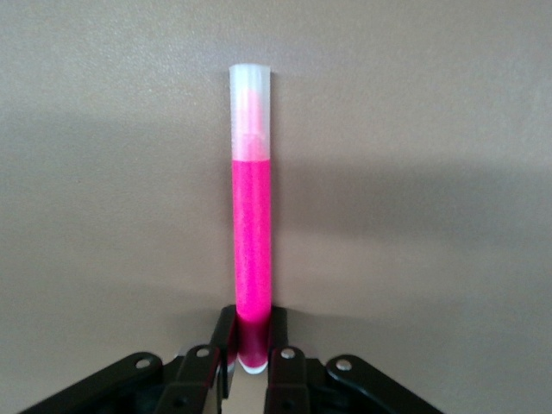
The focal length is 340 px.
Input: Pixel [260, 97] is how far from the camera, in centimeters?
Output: 12.3 cm.
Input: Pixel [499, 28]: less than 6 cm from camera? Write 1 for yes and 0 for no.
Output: 0
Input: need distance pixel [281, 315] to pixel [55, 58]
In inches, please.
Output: 5.7 in.
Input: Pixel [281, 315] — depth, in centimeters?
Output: 14.9 cm.
